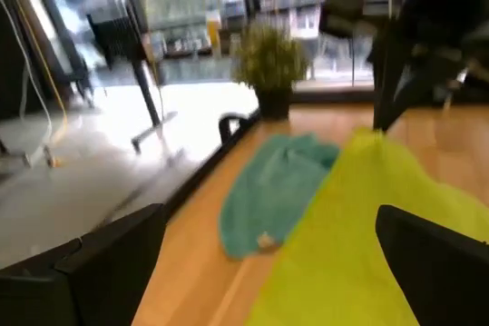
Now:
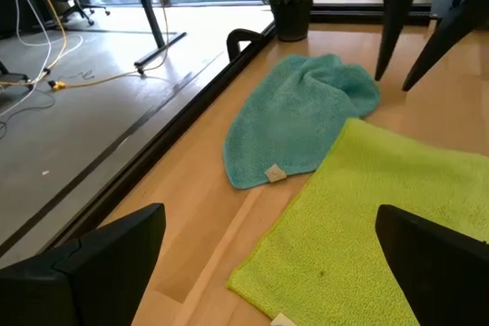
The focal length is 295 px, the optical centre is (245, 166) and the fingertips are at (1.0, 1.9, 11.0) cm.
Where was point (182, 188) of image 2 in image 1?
[180, 260]
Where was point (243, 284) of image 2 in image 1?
out of view
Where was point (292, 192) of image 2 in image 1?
[281, 257]
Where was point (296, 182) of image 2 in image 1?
[283, 247]
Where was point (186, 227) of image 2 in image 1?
[185, 297]
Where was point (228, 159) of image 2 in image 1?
[223, 230]
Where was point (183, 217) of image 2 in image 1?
[182, 290]
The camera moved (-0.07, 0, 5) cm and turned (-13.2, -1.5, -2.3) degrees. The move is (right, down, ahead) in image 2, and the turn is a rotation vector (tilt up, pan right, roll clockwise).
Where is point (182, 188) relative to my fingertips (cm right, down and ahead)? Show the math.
In image 1: (180, 260)
Lens distortion: small
Corrected for the turn = (180, 260) rotated by (13.2, 1.5, 2.3) degrees = (189, 186)
Shift in x = 189 - 182 = 7 px, too small to triangulate
Depth by eye ≈ 35.8 cm
Right of the camera = (x - centre x) × depth / focal length = (182 - 245) × 35.8 / 295 = -7.6 cm
Down from the camera = (y - centre y) × depth / focal length = (188 - 166) × 35.8 / 295 = 2.7 cm
From the fingertips = (right, down, depth) - fingertips = (-7.6, 2.7, 35.8) - (1.0, 1.9, 11.0) = (-8.6, 0.8, 24.8) cm
Between the fingers? no
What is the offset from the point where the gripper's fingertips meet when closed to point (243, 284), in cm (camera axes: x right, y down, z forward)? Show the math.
In image 1: out of view, so can't triangulate
Depth by eye ≈ 25.8 cm
Right of the camera = (x - centre x) × depth / focal length = (243 - 245) × 25.8 / 295 = -0.2 cm
Down from the camera = (y - centre y) × depth / focal length = (284 - 166) × 25.8 / 295 = 10.3 cm
From the fingertips = (right, down, depth) - fingertips = (-0.2, 10.3, 25.8) - (1.0, 1.9, 11.0) = (-1.2, 8.4, 14.8) cm
Between the fingers? no
